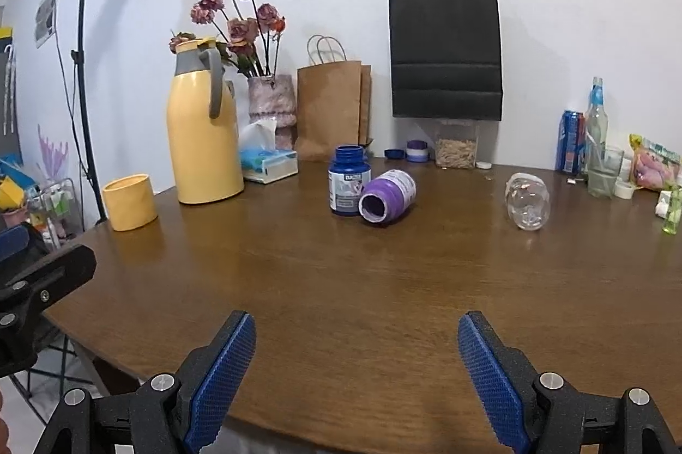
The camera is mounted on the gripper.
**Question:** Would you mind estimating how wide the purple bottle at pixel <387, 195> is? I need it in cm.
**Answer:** 6.1 cm

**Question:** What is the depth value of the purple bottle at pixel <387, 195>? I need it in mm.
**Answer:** 445 mm

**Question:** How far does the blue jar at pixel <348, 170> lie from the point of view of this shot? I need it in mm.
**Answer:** 481 mm

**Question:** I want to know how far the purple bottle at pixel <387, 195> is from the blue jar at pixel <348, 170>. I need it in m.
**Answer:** 0.075 m

